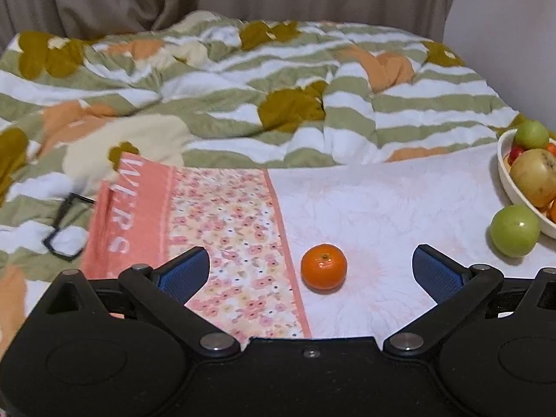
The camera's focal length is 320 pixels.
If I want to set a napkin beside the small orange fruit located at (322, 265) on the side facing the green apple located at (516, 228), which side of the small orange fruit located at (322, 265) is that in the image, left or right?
right
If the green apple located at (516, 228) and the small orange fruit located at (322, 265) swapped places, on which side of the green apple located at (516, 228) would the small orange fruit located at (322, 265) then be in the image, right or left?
right
